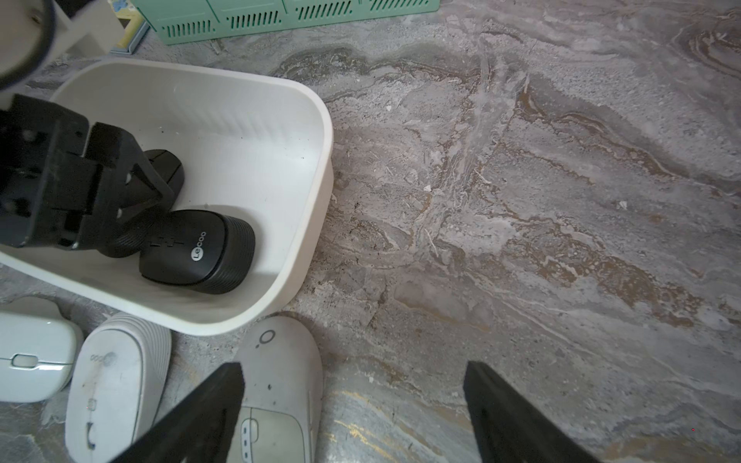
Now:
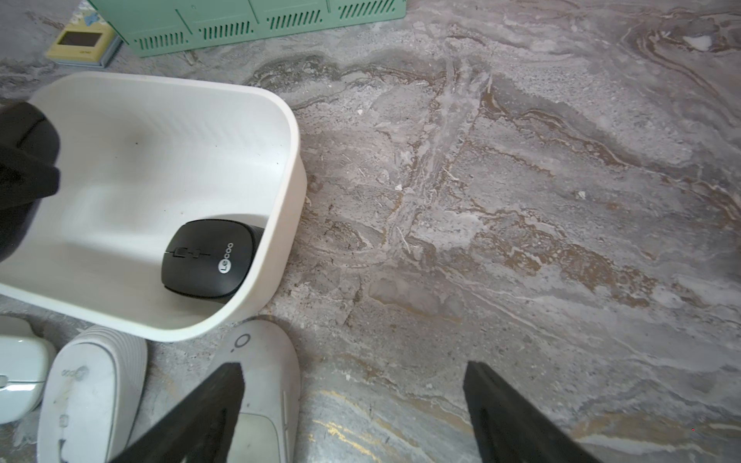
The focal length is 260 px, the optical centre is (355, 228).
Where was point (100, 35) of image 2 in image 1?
[128, 21]
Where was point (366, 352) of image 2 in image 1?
[390, 355]
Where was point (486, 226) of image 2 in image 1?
[519, 233]
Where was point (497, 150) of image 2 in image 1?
[532, 154]
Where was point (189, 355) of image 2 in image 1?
[212, 347]
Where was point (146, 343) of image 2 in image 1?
[170, 332]
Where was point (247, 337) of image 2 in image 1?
[271, 333]
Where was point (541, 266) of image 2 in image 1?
[576, 278]
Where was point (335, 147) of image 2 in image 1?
[362, 144]
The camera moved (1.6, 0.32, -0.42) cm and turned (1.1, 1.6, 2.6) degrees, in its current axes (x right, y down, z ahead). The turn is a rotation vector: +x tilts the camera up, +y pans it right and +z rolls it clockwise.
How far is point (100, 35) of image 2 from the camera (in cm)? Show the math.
Match in image 1: (128, 21)
Lens distortion: small, but non-square pixels can throw off triangulation
Depth ≈ 32.1 cm
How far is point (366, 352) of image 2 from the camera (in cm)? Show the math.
Match in image 1: (390, 355)
Lens distortion: small, but non-square pixels can throw off triangulation
Depth ≈ 18.9 cm
